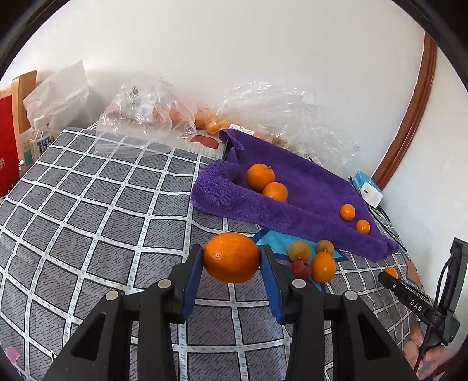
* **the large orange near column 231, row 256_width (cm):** 3.5
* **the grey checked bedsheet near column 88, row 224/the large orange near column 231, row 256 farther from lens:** grey checked bedsheet
